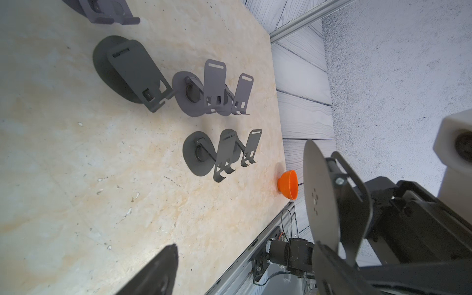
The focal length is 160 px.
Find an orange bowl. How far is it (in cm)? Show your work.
Location: (288, 184)
Edges: (287, 198), (288, 171)
Apparent size = √((288 − 287)² + (198 − 171)²) = 27 px
True size ≈ 9.7 cm
Distance = focal length × true size / apparent size = 160 × 9.7 / 27 = 57.5 cm
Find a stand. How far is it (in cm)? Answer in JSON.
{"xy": [320, 199], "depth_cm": 11.0}
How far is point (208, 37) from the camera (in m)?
0.387
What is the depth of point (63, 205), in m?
0.172
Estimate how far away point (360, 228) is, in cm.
9.3
